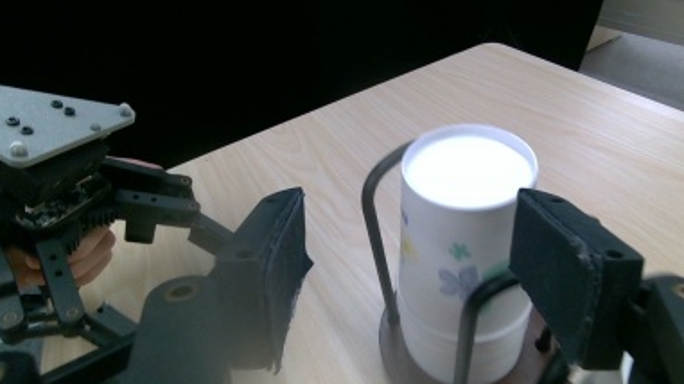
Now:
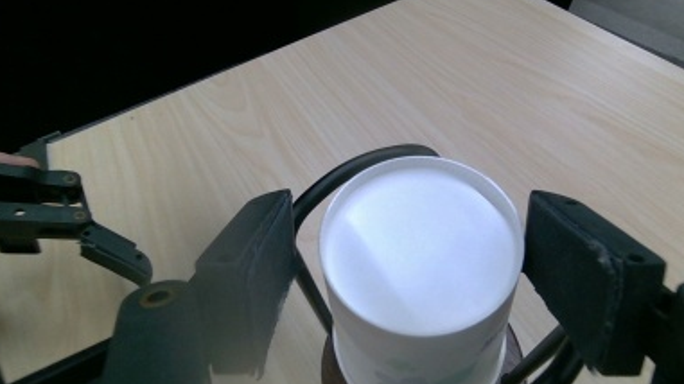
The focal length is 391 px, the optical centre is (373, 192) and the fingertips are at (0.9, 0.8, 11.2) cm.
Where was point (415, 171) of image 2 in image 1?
[446, 137]
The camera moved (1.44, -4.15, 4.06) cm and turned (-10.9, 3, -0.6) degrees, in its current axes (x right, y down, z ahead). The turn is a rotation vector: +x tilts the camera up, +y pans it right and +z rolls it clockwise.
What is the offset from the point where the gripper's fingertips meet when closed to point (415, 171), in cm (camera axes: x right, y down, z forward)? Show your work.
Match in image 1: (446, 137)
Lens distortion: small
Corrected for the turn = (446, 137) rotated by (10.9, -3, 0.6) degrees = (429, 60)
Disparity in y = 60 - 171 = -111 px
Pixels from centre = 60 - 192 = -132 px
Depth = (focal length * move down - pixels from centre * move ahead) / disparity = (391 * (-4.15) - (-132) * 4.06) / (-111) = (-1622.65 - (-535.92)) / (-111) = -1086.73 / (-111) = 9.8 cm
Right of the camera = (x - centre x) * depth / focal length = (415 - 373) * 9.8 / 391 = 1.1 cm
Down from the camera = (y - centre y) * depth / focal length = (171 - 192) * 9.8 / 391 = -0.5 cm
Offset = (right, down, depth) - fingertips = (1.1, -0.5, 9.8) - (0.9, 0.8, 11.2) = (0.2, -1.3, -1.4) cm
Between the fingers? maybe
